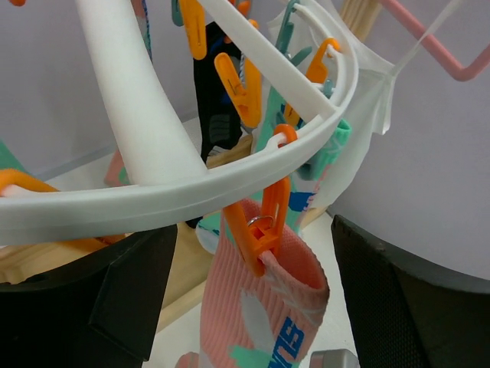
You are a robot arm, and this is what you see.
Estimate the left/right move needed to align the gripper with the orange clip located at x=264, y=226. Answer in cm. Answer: Right 0.6 centimeters
